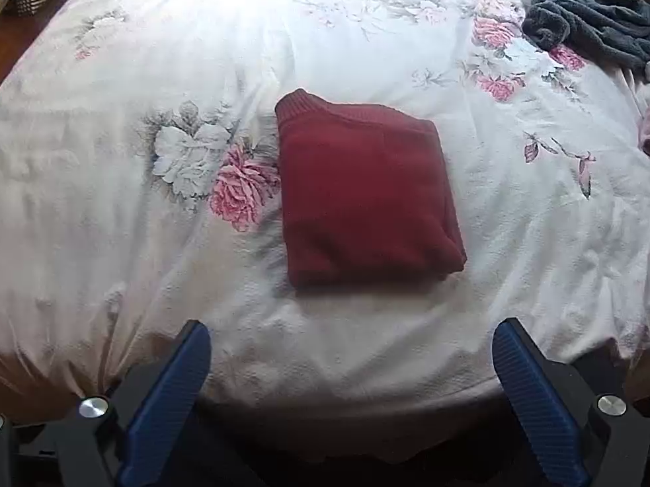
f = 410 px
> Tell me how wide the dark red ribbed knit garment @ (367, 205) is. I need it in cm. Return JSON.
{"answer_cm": 22.9}
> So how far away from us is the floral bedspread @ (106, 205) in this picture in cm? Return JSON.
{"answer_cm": 47.2}
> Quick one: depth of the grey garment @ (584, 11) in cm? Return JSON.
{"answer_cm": 91.0}
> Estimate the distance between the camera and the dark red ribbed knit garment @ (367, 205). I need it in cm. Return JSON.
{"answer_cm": 50.8}
